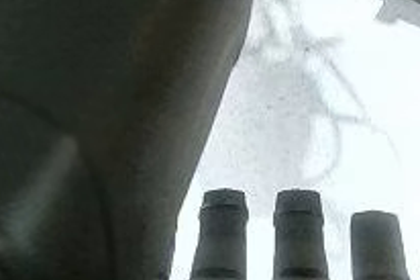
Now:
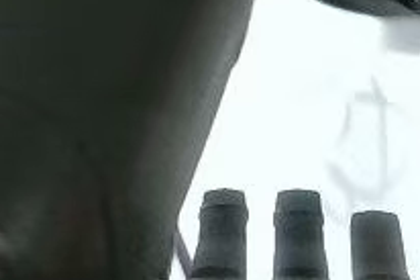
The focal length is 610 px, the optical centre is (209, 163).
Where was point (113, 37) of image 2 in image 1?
on the gripper
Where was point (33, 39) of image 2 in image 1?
on the gripper
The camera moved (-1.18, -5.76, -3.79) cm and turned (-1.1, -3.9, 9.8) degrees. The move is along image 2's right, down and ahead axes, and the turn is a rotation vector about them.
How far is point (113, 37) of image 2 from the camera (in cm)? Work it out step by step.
Same point in image 1: it moves with the camera, so can't triangulate
Depth by eye ≈ 5.4 cm
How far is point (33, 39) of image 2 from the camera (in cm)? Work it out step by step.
Same point in image 1: it moves with the camera, so can't triangulate
Depth by eye ≈ 5.1 cm
